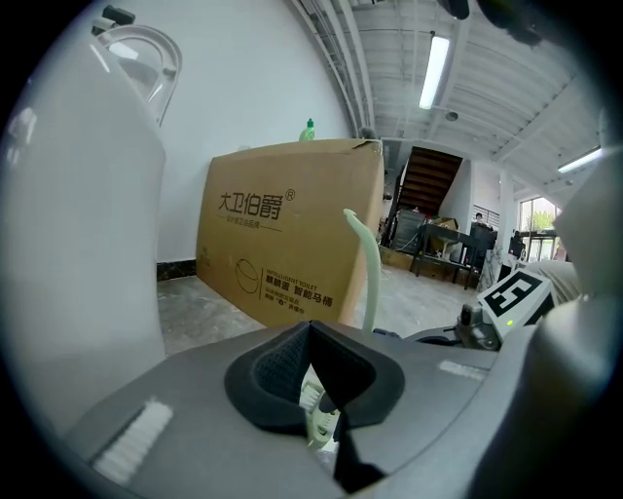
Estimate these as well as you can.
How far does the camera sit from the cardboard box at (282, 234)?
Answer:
43.3 centimeters.
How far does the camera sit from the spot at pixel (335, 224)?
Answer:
37.1 centimeters.
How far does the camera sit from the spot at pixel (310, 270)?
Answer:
40.7 centimeters.
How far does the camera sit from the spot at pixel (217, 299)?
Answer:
56.7 centimeters.
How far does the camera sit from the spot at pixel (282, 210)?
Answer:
42.8 centimeters.
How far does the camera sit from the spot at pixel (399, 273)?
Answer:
201.5 centimeters.
